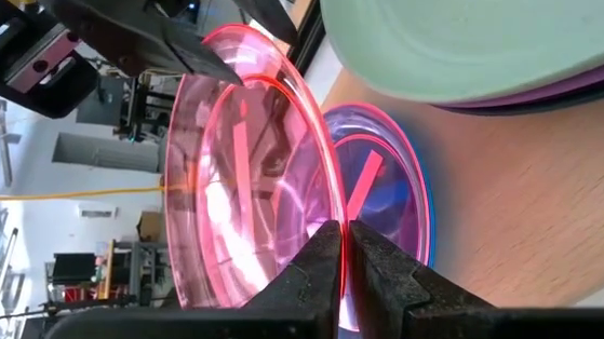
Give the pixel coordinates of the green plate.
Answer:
(485, 37)

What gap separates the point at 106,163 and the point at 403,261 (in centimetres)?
566.1

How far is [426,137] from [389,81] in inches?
2.64

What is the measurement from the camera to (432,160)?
17.9 centimetres

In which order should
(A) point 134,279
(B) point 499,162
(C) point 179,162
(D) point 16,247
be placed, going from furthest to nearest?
(D) point 16,247 → (A) point 134,279 → (C) point 179,162 → (B) point 499,162

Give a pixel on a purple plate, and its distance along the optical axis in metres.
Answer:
(391, 188), 0.196 metres

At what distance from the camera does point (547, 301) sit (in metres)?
0.124

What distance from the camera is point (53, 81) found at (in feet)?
0.571

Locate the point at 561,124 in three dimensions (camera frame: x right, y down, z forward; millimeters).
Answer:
(97, -17, 127)

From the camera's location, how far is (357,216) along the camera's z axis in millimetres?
221

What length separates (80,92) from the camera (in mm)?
183

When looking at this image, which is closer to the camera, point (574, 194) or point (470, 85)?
point (470, 85)

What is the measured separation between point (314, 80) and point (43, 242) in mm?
5239

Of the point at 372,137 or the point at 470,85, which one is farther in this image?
the point at 372,137

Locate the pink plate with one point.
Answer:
(250,167)

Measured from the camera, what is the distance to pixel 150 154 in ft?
16.914

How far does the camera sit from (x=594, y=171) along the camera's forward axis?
116mm

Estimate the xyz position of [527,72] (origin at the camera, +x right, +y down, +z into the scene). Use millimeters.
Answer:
(56, -24, 84)

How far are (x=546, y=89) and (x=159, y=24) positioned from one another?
0.497 feet

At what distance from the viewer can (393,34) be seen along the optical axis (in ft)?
0.521
